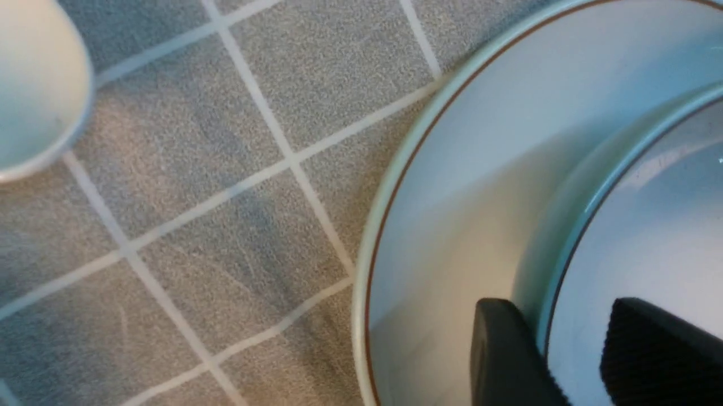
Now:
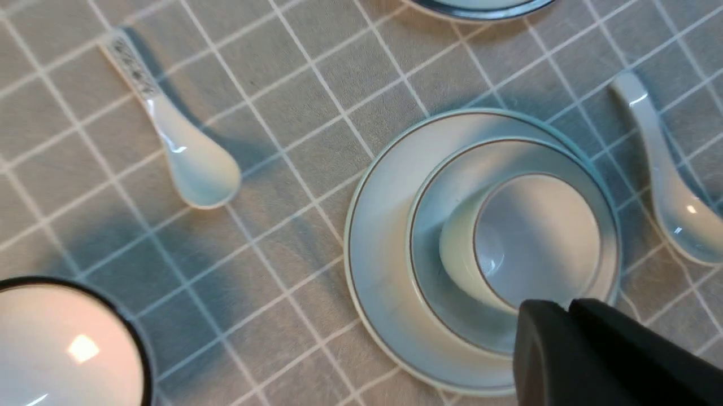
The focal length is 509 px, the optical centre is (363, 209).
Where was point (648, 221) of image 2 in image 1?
out of view
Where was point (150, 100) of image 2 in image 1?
out of view
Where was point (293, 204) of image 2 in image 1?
[240, 159]
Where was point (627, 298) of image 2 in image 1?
out of view
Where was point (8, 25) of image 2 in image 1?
out of view
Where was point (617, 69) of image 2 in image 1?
out of view
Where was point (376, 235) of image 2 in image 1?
[428, 254]
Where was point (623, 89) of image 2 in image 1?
out of view
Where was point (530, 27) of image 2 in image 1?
out of view
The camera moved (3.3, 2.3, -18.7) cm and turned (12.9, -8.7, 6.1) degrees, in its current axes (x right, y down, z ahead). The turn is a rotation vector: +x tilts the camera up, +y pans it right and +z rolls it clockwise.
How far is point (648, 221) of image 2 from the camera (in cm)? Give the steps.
Same point in image 1: out of view, so can't triangulate
Depth by eye ≈ 36.2 cm
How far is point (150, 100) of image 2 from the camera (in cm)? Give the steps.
Same point in image 1: out of view, so can't triangulate
Depth by eye ≈ 30.4 cm
